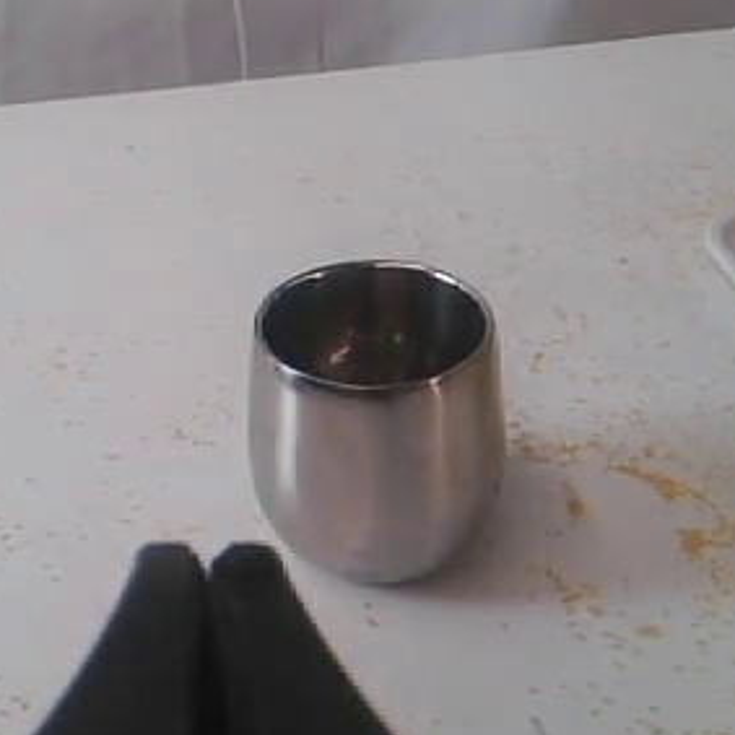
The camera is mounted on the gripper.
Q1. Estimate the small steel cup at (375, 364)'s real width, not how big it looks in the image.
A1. 0.070 m

